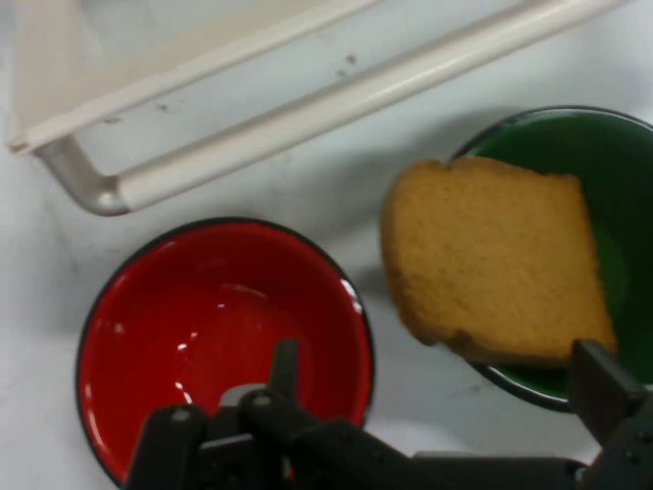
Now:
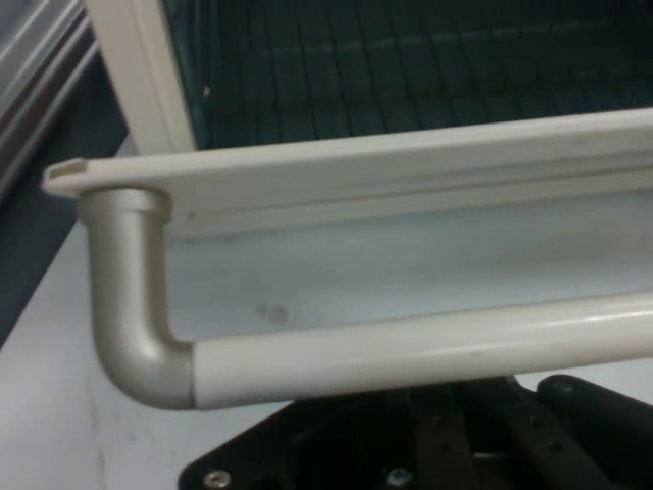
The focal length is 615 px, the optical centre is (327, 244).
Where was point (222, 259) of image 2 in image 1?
out of view
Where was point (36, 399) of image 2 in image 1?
out of view
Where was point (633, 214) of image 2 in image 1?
out of view
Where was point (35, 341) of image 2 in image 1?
out of view
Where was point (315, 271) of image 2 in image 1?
out of view
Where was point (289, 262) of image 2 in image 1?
out of view
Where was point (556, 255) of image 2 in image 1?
out of view
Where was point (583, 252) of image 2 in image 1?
out of view
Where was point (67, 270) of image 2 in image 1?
out of view
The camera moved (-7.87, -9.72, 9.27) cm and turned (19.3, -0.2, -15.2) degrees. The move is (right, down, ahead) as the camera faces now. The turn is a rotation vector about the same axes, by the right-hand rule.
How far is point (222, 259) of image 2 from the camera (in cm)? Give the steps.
In image 1: out of view, so can't triangulate
Depth by eye ≈ 41.6 cm
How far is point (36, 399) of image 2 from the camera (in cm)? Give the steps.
In image 1: out of view, so can't triangulate
Depth by eye ≈ 36.6 cm
